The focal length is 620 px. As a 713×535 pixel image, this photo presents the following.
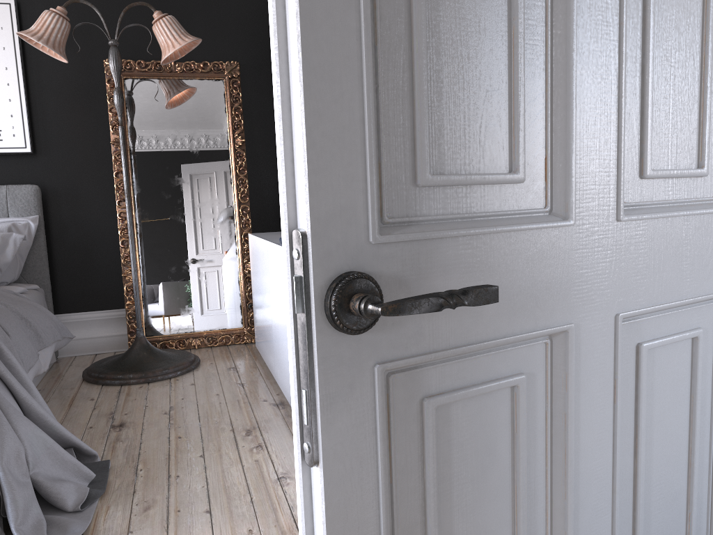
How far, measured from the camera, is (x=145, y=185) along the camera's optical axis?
15.2ft

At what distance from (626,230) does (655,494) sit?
539 mm

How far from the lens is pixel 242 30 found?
481cm

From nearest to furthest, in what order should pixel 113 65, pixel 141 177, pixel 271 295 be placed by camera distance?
1. pixel 271 295
2. pixel 113 65
3. pixel 141 177

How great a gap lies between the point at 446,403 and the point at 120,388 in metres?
3.39

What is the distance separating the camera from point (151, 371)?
396cm

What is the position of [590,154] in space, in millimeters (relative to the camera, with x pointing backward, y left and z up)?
(-977, -370, 199)

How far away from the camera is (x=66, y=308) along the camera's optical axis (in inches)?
185

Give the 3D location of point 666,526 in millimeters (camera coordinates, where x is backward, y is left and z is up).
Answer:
(-1230, -617, -491)

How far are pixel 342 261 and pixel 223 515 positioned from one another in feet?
5.81

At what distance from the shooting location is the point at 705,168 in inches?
45.9

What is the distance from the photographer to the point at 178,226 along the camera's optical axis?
4.72 m

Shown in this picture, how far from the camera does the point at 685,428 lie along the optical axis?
4.05 ft

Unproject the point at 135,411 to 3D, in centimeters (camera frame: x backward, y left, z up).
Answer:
(-339, 121, -72)

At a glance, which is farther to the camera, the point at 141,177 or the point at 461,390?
the point at 141,177

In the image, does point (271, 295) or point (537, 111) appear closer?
point (537, 111)

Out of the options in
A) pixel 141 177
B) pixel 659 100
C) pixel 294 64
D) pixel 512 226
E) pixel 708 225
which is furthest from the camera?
pixel 141 177

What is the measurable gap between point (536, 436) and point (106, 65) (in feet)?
14.7

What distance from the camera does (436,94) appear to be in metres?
0.84

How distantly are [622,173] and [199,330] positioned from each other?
164 inches

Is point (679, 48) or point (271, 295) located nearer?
point (679, 48)

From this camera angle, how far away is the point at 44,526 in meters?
2.11

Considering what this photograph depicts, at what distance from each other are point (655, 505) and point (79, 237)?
4.43m
